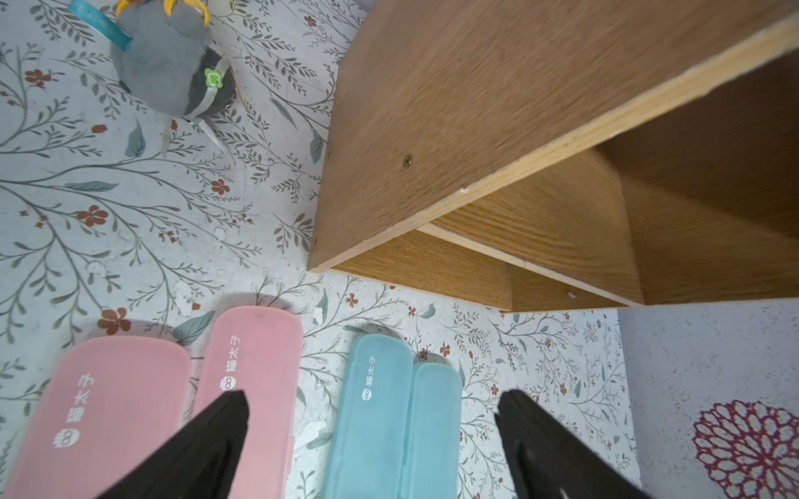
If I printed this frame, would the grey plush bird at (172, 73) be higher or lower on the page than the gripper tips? higher
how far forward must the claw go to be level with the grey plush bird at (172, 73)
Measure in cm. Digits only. 17.1
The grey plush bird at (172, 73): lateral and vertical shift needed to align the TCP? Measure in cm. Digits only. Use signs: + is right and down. [-15.0, -10.2]
